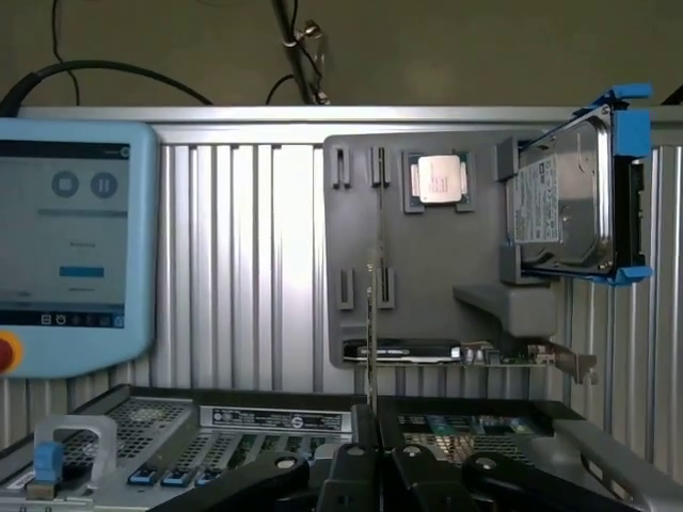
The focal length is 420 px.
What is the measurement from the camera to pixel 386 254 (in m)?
0.39

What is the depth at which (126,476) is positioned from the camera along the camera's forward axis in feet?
0.85

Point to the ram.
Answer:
(371, 331)

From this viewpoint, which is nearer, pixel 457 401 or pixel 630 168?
pixel 630 168

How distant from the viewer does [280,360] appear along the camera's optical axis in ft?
1.31

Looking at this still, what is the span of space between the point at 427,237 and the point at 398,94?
967 mm

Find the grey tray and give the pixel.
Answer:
[481, 310]

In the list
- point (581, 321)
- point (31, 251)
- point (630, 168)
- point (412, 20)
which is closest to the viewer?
point (630, 168)

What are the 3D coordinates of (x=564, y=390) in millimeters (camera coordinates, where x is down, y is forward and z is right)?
(125, 399, 214)

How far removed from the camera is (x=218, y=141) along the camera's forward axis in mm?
396

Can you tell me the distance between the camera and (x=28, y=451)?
265 mm

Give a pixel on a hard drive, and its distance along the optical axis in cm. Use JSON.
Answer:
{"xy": [560, 203], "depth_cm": 28.7}

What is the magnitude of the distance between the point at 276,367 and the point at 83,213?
0.728ft

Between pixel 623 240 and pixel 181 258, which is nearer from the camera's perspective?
pixel 623 240

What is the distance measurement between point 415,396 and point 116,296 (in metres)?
0.29

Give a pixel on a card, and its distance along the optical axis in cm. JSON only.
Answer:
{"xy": [427, 351], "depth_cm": 31.8}

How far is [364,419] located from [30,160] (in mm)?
391

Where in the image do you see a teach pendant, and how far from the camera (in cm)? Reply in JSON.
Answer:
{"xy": [69, 246], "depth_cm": 36.8}

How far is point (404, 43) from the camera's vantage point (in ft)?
4.04

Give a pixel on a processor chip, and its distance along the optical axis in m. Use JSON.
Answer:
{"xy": [438, 178], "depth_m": 0.374}

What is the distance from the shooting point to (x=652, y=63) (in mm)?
1234

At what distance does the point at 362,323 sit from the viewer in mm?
390

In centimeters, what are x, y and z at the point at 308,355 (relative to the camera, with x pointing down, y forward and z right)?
(9.0, 40.0, -3.0)
